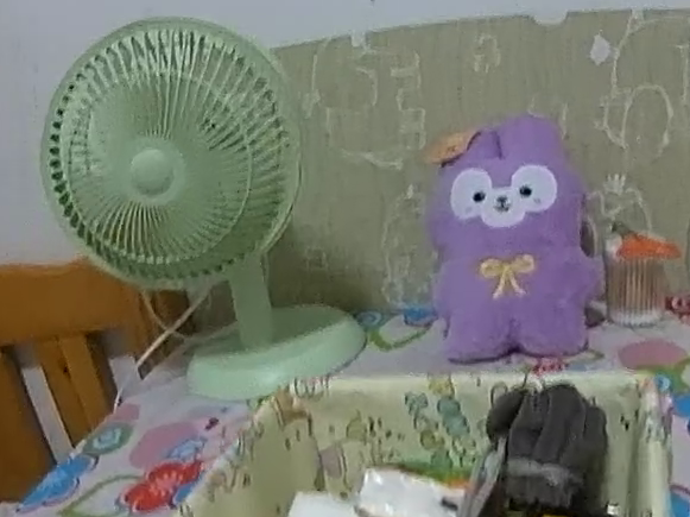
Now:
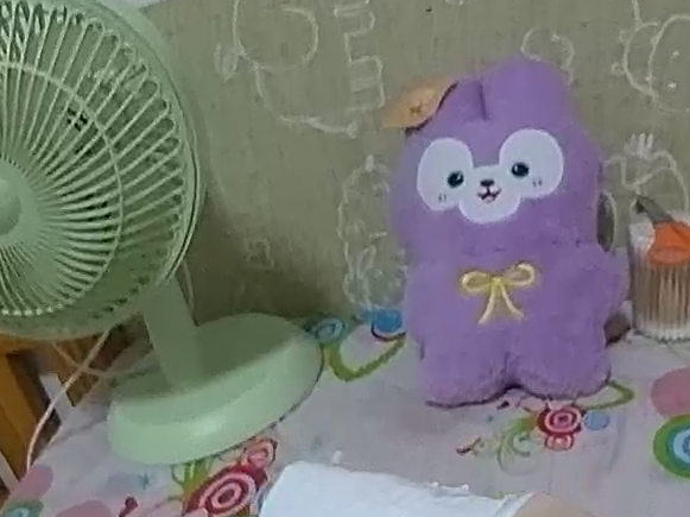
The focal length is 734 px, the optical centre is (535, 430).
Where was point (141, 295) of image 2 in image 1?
[244, 261]
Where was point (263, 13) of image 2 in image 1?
[336, 70]
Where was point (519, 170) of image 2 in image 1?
[525, 192]
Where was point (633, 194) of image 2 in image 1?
[609, 220]
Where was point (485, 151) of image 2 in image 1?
[500, 178]
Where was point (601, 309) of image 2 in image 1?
[582, 293]
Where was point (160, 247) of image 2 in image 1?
[268, 222]
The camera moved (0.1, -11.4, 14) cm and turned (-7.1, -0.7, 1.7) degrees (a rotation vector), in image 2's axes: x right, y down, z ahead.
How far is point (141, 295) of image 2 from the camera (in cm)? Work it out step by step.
In image 1: (244, 261)
Lens distortion: too large to triangulate
Depth by eye ≈ 37.0 cm
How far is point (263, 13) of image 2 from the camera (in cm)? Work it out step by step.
In image 1: (336, 70)
Lens distortion: too large to triangulate
Depth by eye ≈ 43.6 cm
